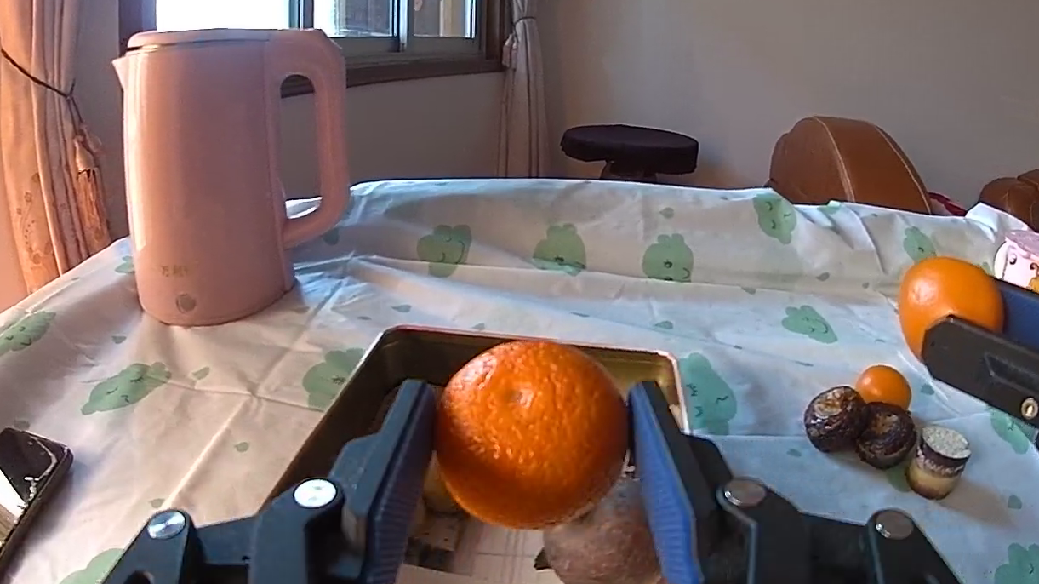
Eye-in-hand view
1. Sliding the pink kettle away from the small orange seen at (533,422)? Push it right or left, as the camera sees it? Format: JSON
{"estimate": "left"}
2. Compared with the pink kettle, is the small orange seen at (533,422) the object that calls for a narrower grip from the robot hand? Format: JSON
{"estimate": "yes"}
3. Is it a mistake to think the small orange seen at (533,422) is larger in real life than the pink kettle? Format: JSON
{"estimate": "yes"}
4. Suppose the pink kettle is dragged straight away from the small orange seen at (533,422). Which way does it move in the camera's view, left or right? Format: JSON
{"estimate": "left"}
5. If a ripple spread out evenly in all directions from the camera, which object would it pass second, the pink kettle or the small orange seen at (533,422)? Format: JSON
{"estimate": "the pink kettle"}
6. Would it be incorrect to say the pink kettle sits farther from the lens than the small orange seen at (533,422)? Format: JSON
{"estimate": "no"}
